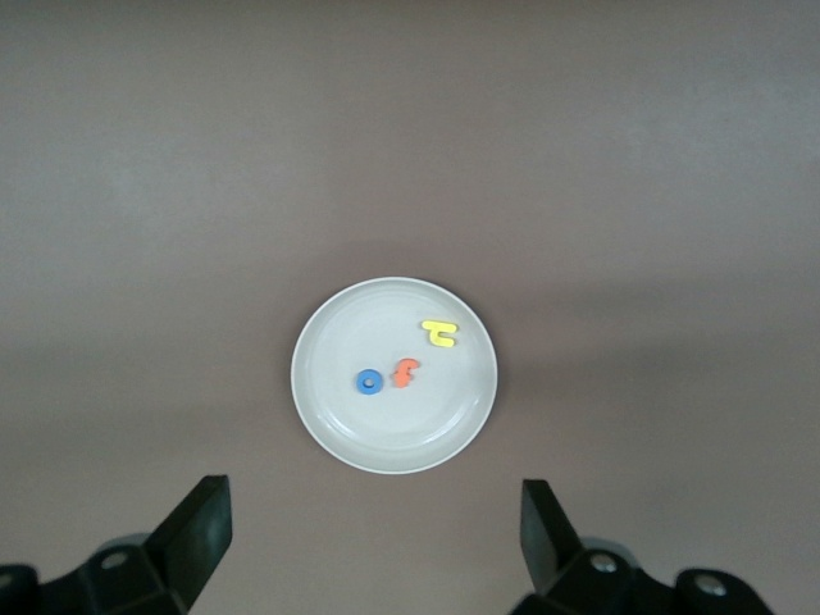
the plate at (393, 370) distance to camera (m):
0.496
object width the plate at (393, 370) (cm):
19.8
